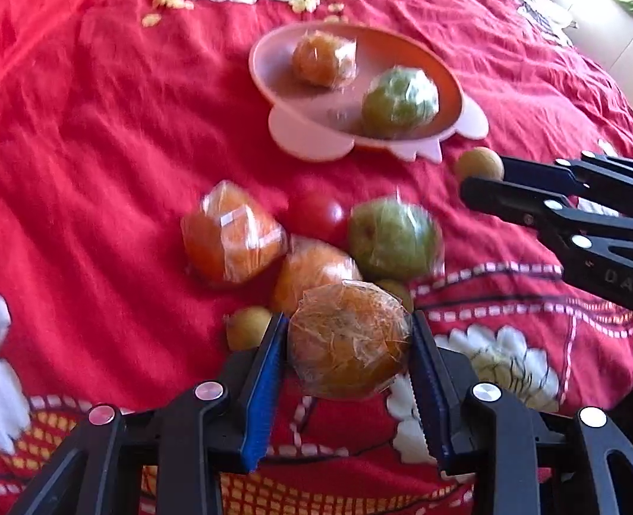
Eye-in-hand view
Relative to the camera, point 431,43 sits at a depth of 288 mm.
The photo places point 579,280 at a depth of 114 mm.
Point 231,279 is at a depth of 145 mm.
Point 589,51 and point 303,489 are 2025 mm apart.
Ranking point 618,206 and point 589,51 by depth, the farther comes out as point 589,51.
The distance from the camera to point 228,195 comes out to 148 mm.
From the lens, point 303,489 is about 124 mm away.
Between point 228,195 and point 431,43, the distance is 265 mm.
